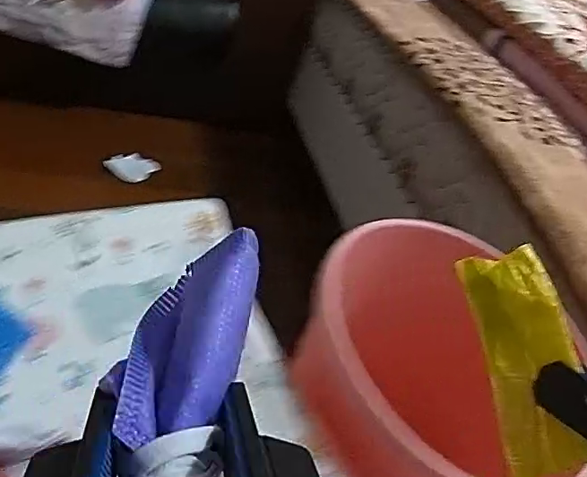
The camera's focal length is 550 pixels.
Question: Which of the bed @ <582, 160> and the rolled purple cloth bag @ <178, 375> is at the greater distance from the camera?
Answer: bed

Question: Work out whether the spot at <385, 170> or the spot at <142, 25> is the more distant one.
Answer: spot at <142, 25>

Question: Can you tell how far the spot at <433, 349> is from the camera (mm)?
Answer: 460

